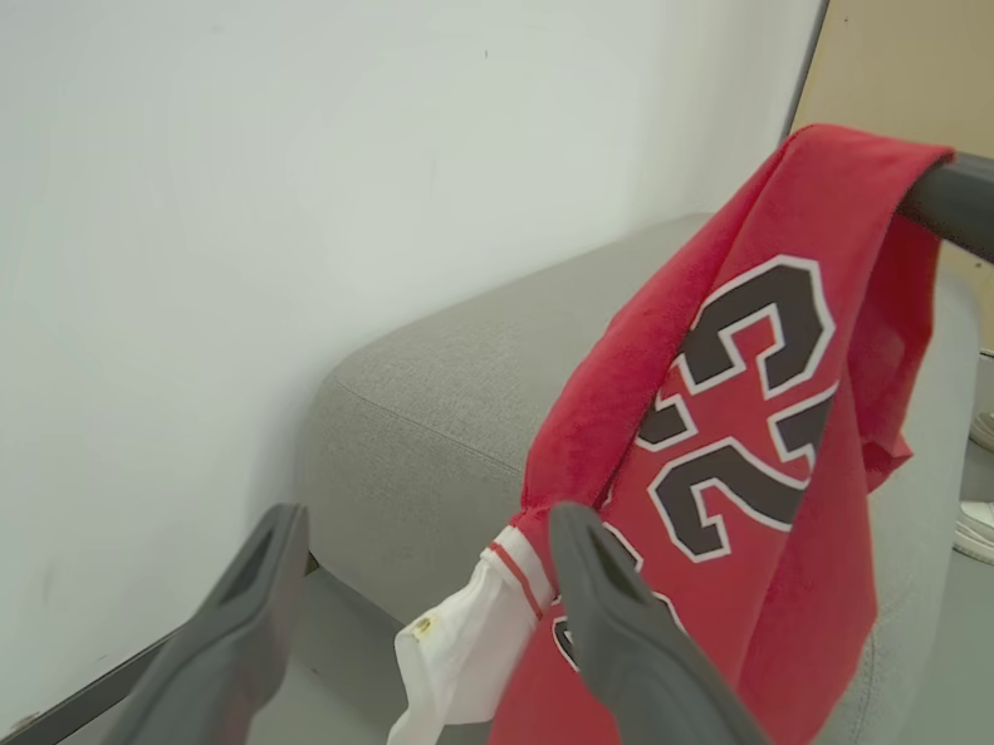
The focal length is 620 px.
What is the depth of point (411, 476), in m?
0.541
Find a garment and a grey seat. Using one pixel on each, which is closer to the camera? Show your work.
Garment: pixel (745, 359), depth ≈ 19.8 cm
Grey seat: pixel (432, 403), depth ≈ 54.6 cm
Compare the depths: 19.8 < 54.6
Closer to the camera: garment
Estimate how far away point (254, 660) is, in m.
0.077
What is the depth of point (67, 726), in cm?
61.6
